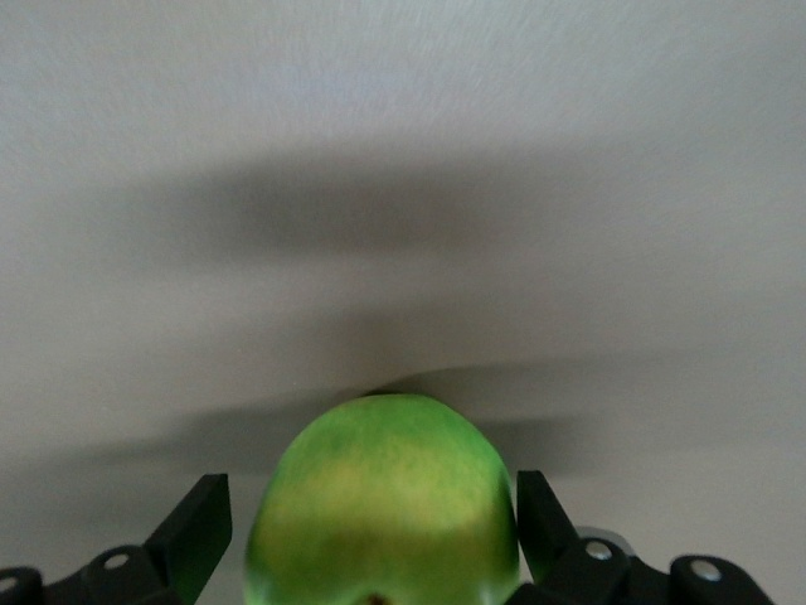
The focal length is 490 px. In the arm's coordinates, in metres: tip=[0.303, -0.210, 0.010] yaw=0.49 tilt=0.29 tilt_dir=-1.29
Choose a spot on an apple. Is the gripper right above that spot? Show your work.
Apple: at (384, 497)
Spot straight below the gripper: (379, 447)
Offset right in the image ≈ 0.008 m
Offset up in the image ≈ 0.025 m (measured in the arm's xy plane; from this camera angle, the point appears below the landing spot)
Image right, in the arm's axes = (cos(yaw), sin(yaw)) = (cos(0.49), sin(0.49)) = (0.882, 0.471)
Image up, in the arm's axes = (-sin(yaw), cos(yaw)) = (-0.471, 0.882)
Move = offset right * image right + offset up * image up = 0.008 * (0.882, 0.471) + 0.025 * (-0.471, 0.882) = (-0.005, 0.026) m
Goal = tip + move = (0.303, -0.210) + (-0.005, 0.026) = (0.298, -0.184) m
Length of the move = sqrt((-0.005)^2 + 0.026^2) = 0.026 m
Lined up (within 0.02 m)? 0.026 >= 0.02, so no
